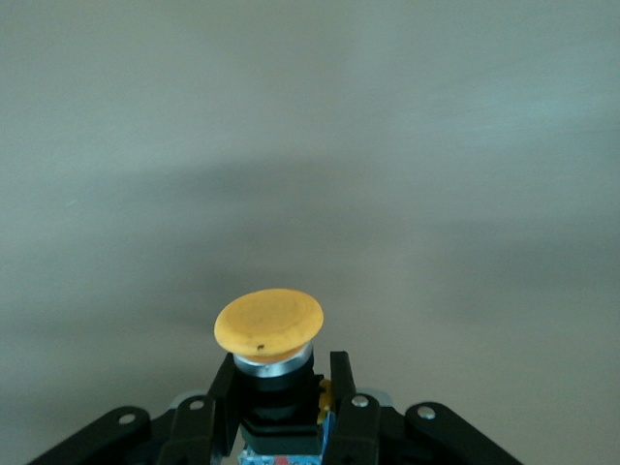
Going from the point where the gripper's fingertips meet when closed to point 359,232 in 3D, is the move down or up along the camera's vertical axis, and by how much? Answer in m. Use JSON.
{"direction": "up", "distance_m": 0.061}

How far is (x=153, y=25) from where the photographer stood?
0.956 ft

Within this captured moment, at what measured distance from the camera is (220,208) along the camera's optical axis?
31.8 cm

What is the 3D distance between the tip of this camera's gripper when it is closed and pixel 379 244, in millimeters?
166

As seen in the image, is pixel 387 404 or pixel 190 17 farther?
pixel 190 17

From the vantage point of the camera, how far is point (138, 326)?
35.4cm

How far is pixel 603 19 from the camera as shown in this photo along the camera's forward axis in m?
0.253

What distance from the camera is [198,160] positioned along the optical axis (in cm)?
31.1

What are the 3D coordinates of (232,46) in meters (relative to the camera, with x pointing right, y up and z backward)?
(-0.061, 0.145, -0.287)

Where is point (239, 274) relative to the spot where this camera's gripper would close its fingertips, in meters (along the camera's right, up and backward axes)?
(-0.053, 0.024, -0.165)

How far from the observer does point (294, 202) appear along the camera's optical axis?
30.9cm

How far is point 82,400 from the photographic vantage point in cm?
37.9

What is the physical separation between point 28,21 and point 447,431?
1.318 ft

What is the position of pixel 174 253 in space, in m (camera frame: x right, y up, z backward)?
(-0.122, -0.017, -0.332)

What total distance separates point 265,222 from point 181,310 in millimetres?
118

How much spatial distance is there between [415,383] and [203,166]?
0.860 feet

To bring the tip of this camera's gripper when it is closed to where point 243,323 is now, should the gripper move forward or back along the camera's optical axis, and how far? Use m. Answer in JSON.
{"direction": "back", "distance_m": 0.028}

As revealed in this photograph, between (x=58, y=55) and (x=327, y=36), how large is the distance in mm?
222

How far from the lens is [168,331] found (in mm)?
351

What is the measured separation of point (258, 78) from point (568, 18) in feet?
0.729

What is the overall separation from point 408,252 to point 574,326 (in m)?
0.148

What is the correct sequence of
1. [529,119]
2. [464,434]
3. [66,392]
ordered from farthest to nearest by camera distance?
1. [66,392]
2. [529,119]
3. [464,434]

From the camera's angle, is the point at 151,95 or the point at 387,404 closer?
the point at 387,404

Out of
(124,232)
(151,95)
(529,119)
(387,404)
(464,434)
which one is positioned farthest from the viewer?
(124,232)

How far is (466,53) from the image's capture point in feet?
0.879

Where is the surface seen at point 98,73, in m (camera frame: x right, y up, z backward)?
(-0.176, 0.132, -0.305)
